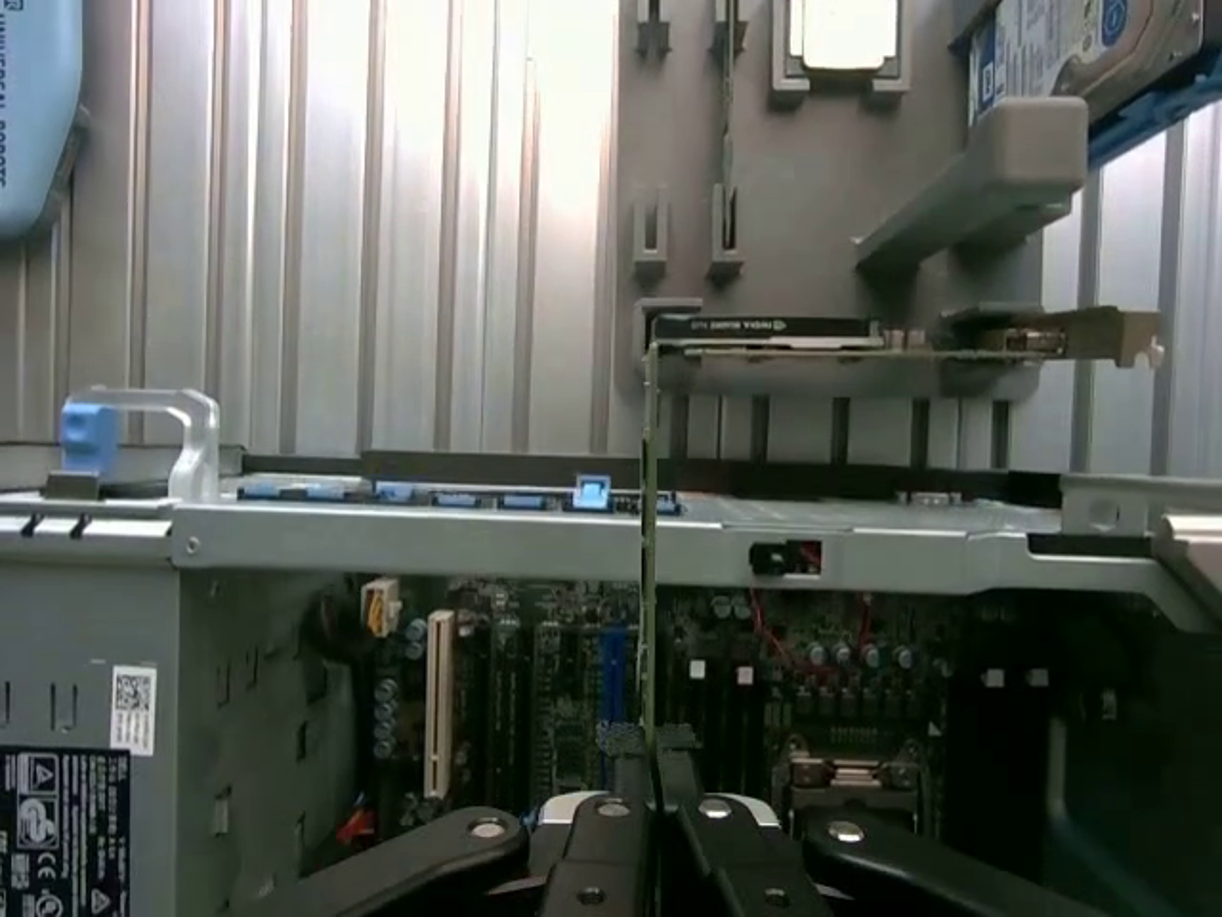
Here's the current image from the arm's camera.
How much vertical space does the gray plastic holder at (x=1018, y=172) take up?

145 mm

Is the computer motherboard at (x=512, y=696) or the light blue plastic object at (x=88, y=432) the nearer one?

the light blue plastic object

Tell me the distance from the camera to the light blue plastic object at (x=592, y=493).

244 mm

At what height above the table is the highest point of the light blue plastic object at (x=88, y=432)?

160 mm

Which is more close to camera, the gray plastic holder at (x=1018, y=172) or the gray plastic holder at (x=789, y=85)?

the gray plastic holder at (x=1018, y=172)

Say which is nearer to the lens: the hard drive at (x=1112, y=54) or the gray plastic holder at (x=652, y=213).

the hard drive

